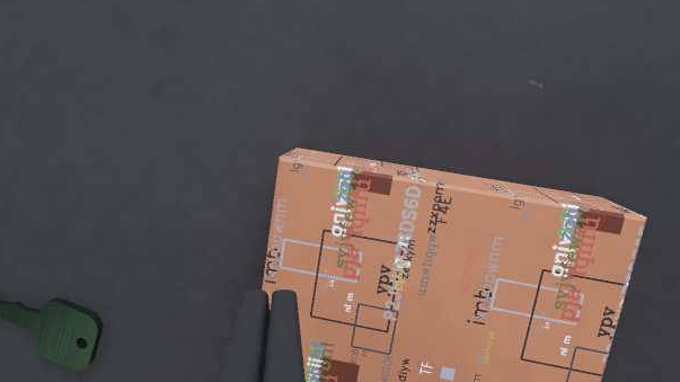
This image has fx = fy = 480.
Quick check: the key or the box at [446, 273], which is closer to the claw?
the box
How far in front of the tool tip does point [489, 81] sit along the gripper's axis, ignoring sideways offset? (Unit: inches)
about 2.2 inches
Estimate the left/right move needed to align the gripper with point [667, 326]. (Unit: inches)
right: 4.2 inches
